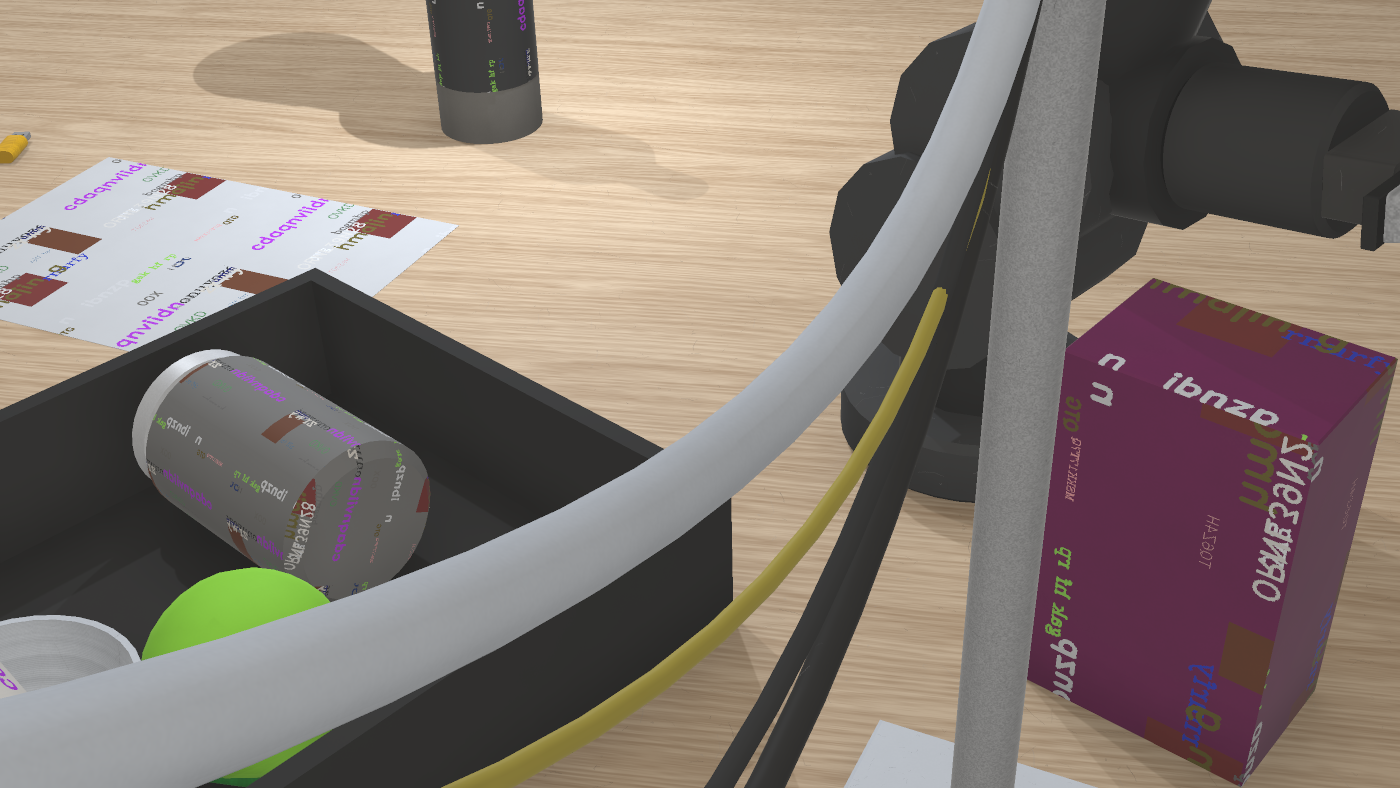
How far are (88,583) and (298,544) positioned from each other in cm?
13.4

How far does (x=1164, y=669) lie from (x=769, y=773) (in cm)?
36.0

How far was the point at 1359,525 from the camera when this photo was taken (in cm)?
78.0

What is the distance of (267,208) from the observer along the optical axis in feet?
3.599

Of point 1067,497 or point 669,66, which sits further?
point 669,66

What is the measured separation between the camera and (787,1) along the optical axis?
1412 millimetres

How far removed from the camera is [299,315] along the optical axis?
859 millimetres

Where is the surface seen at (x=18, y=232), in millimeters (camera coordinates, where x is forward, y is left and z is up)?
(1076, 455, 108)

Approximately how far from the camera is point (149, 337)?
37.68 inches

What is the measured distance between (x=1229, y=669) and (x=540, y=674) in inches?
10.55

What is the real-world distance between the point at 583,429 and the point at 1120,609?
0.823 feet

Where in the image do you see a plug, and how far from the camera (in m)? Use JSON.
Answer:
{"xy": [13, 146], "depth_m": 1.171}

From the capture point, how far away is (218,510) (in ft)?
2.394

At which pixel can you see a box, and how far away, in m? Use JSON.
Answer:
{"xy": [1201, 520], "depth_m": 0.597}

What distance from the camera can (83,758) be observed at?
0.429 feet

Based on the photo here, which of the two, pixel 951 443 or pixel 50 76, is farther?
pixel 50 76

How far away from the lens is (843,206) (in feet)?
2.541

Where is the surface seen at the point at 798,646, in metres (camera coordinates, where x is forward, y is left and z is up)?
(0.324, -0.020, -0.051)

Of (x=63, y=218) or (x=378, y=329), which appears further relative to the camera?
(x=63, y=218)
